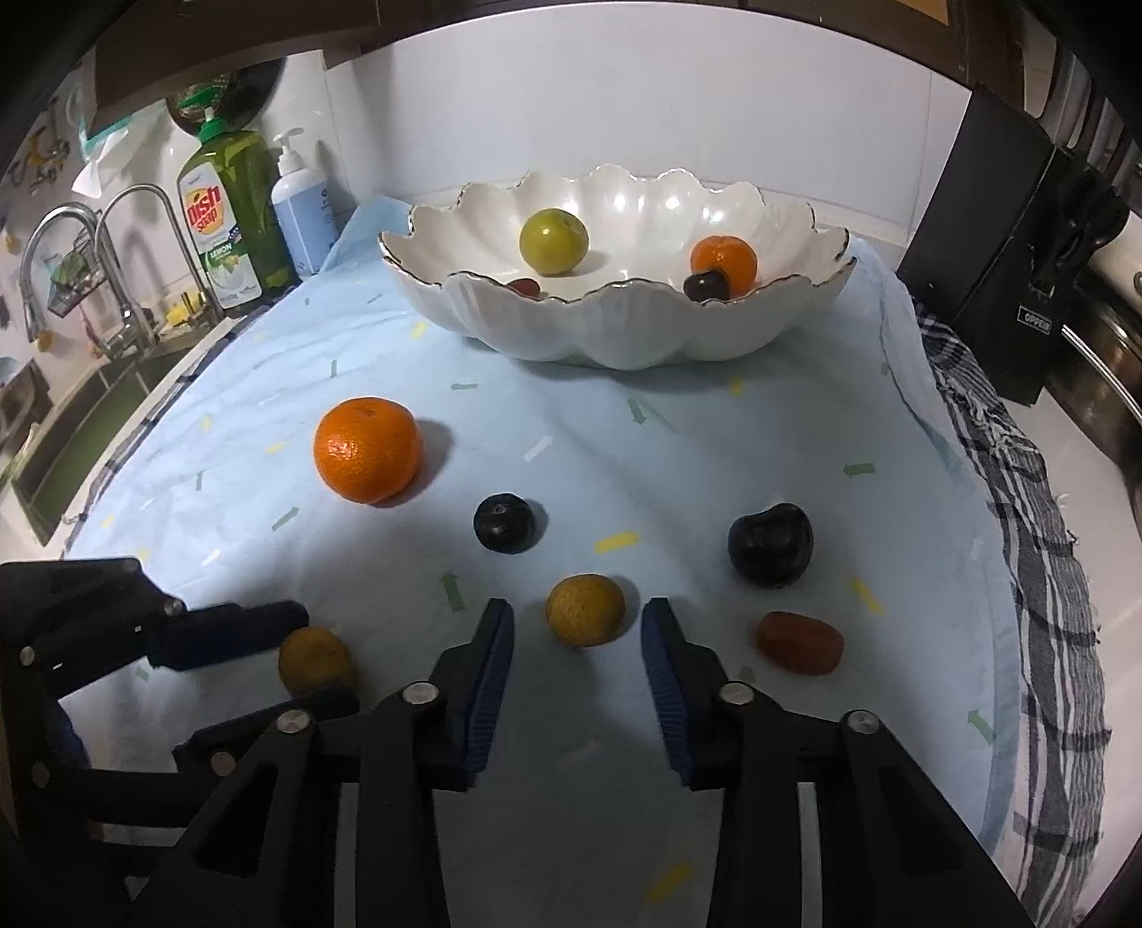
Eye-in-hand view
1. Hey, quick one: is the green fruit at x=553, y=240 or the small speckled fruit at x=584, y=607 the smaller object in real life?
small speckled fruit
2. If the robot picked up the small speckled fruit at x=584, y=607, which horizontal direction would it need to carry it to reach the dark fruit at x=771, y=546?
right
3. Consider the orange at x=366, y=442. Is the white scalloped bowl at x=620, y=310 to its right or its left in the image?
right
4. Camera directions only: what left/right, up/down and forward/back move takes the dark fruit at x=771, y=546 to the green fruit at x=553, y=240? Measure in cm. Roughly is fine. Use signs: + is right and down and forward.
[-8, -18, 13]
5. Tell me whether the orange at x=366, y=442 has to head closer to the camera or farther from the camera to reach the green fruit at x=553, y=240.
farther
